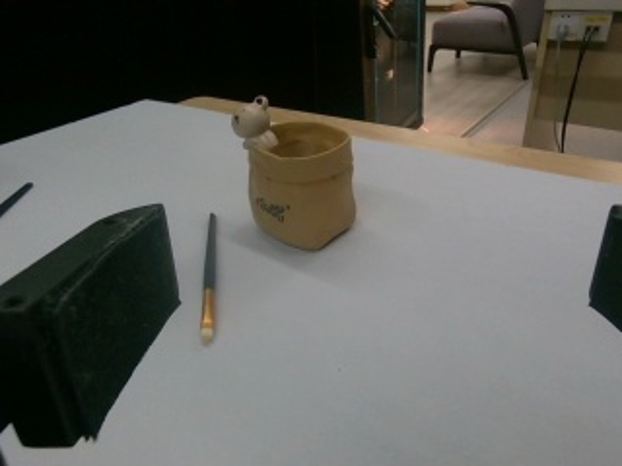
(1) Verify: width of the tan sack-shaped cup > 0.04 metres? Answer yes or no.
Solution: Yes.
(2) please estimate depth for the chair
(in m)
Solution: About 3.02 metres.
